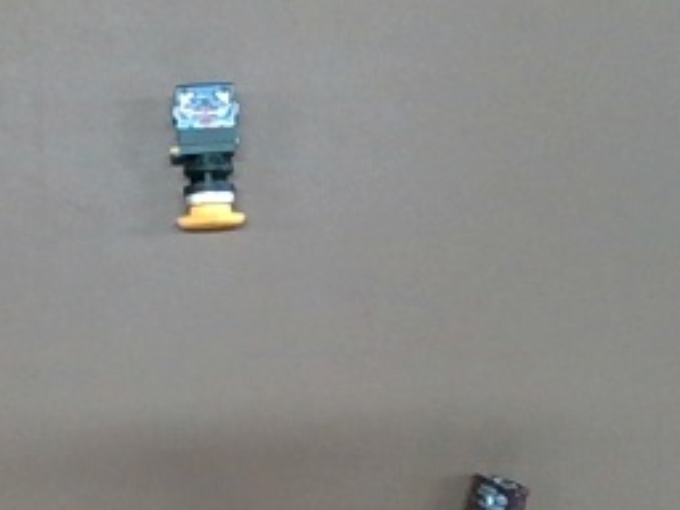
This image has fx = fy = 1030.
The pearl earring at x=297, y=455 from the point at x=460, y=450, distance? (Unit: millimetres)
This photo doesn't show any pearl earring.
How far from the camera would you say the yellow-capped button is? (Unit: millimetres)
The yellow-capped button sits about 579 millimetres away.
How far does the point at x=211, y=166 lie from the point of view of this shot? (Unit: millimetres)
Looks like 580 millimetres.
